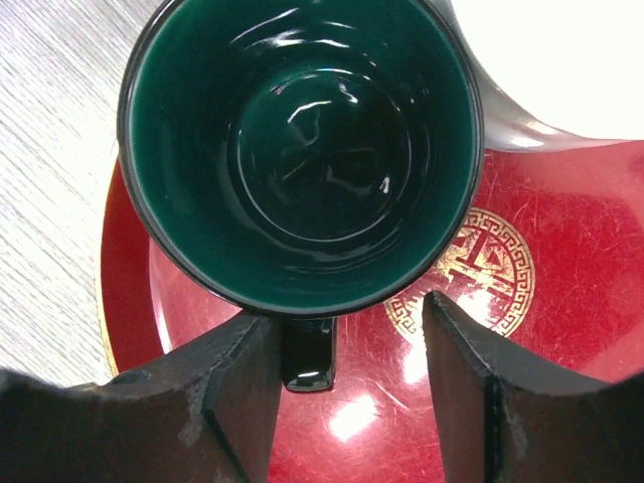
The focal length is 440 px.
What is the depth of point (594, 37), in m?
0.100
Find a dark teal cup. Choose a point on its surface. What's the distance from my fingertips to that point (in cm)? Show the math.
Where the fingertips would meet: pixel (355, 299), depth ≈ 14.9 cm
Dark teal cup: pixel (299, 115), depth ≈ 13.9 cm
Forward = object depth − fingertip depth = 13.9 − 14.9 = -1.0 cm
Right of the fingertips ≈ -1.8 cm
Down from the fingertips ≈ -6.0 cm
Distance = √(forward² + right² + down²) = √((-1.0)² + (-1.8)² + (-6.0)²) = 6.3 cm
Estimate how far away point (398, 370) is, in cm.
20.8
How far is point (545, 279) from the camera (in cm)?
20.1
